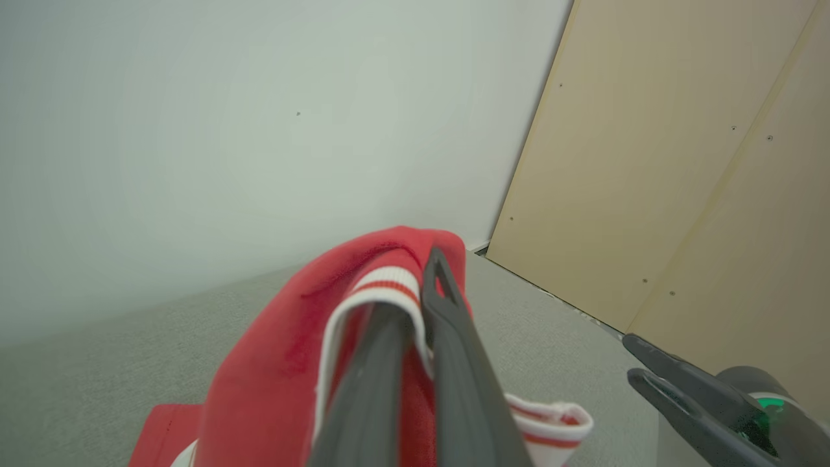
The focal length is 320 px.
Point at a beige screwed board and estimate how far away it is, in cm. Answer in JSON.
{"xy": [666, 65], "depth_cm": 75.5}
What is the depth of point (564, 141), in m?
0.943
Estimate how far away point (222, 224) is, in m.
0.475
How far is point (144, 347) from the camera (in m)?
0.268
